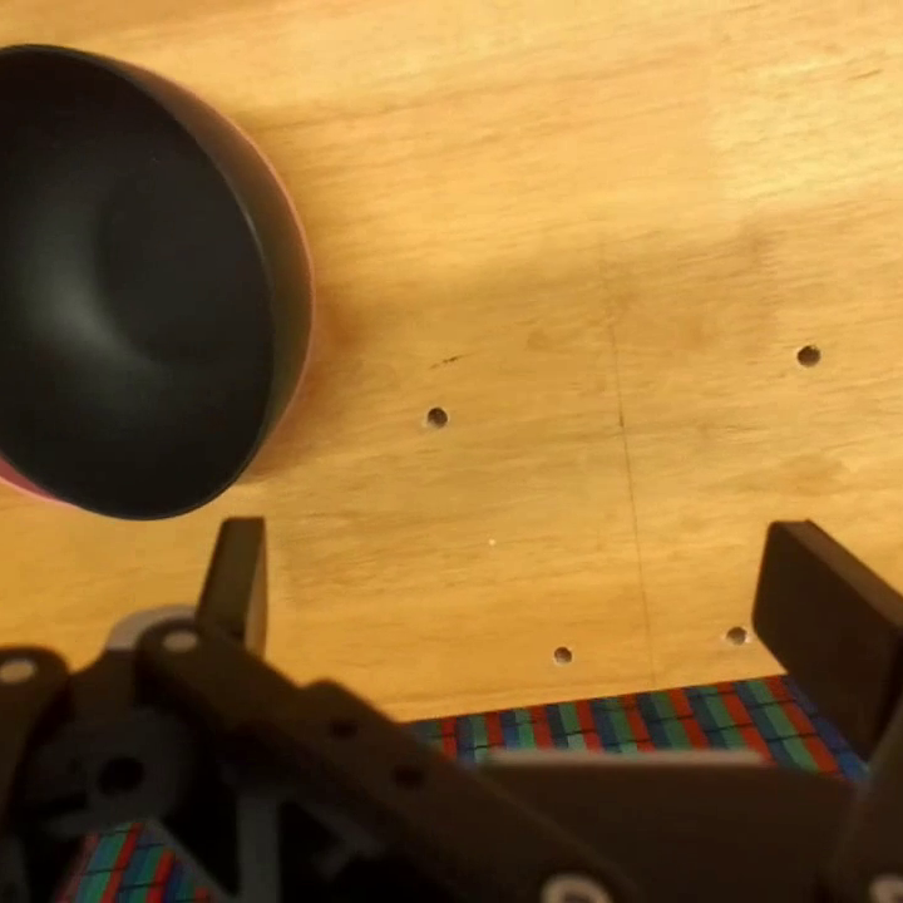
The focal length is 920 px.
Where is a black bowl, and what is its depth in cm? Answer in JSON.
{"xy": [104, 255], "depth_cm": 39.9}
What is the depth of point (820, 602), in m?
0.140
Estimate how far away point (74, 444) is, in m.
0.384
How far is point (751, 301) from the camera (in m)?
0.387
